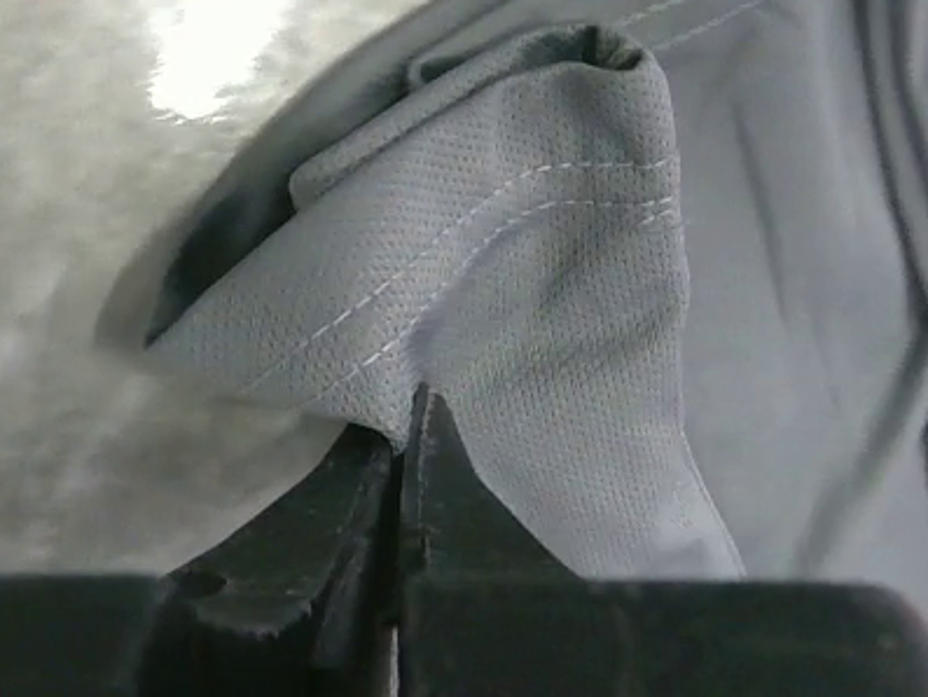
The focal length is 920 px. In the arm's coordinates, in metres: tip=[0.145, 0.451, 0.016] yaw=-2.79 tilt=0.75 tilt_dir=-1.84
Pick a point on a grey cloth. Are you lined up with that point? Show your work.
Grey cloth: at (852, 99)
Where the gripper would land if lowered straight down: (394, 405)
Error right in the picture: about 0.101 m
Error up in the picture: about 0.045 m
Picture right, in the arm's axes = (cos(yaw), sin(yaw)) = (cos(-2.79), sin(-2.79)) = (-0.939, -0.344)
Picture up, in the arm's axes = (-sin(yaw), cos(yaw)) = (0.344, -0.939)
Move = error right * picture right + error up * picture up = 0.101 * (-0.939, -0.344) + 0.045 * (0.344, -0.939) = (-0.079, -0.077) m
Goal = tip + move = (0.145, 0.451) + (-0.079, -0.077) = (0.066, 0.374) m
Length of the move = sqrt((-0.079)^2 + (-0.077)^2) = 0.110 m
Lined up (within 0.02 m)? 0.110 >= 0.02, so no
